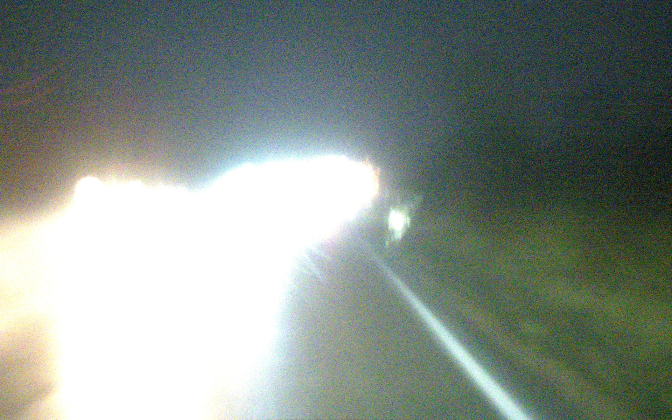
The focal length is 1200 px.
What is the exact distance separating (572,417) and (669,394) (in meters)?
1.94

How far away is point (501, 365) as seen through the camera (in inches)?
417

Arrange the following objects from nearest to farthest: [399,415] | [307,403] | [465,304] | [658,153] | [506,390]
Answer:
1. [399,415]
2. [307,403]
3. [506,390]
4. [465,304]
5. [658,153]

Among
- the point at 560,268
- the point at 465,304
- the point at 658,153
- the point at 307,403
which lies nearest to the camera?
the point at 307,403

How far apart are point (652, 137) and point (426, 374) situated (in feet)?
35.9

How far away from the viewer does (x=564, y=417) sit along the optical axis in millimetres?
8092

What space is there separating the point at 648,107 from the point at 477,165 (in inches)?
805

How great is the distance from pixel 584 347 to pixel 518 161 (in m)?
25.5

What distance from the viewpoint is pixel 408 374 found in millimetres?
9984

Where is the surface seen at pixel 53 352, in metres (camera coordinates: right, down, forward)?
(-2.54, 1.32, 10.84)

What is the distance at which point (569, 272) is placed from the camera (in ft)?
78.6

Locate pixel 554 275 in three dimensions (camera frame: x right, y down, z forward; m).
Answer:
(4.22, 1.34, 22.96)

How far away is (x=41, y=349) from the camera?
11069mm

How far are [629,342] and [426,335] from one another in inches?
99.3

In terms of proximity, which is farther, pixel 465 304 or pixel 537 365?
pixel 465 304

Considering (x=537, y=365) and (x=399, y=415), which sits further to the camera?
(x=537, y=365)

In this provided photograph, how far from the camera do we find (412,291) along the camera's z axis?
1792 centimetres

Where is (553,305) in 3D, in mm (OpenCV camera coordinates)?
(3390, 1517, 18463)

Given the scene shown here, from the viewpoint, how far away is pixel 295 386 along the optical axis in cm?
915

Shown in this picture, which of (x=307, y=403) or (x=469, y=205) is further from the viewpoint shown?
(x=469, y=205)

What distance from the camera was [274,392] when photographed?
914 centimetres

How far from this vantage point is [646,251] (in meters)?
18.8

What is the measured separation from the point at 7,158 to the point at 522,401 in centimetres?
3118
